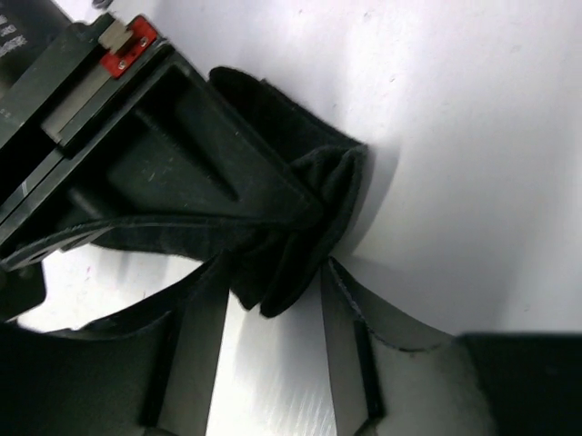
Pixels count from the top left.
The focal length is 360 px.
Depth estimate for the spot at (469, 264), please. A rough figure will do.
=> ~13cm
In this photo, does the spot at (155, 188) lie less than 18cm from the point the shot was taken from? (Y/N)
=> Y
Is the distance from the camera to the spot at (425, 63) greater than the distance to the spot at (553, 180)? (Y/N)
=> Y
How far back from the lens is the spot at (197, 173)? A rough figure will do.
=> ~13cm
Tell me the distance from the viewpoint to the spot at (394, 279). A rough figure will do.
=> ~14cm
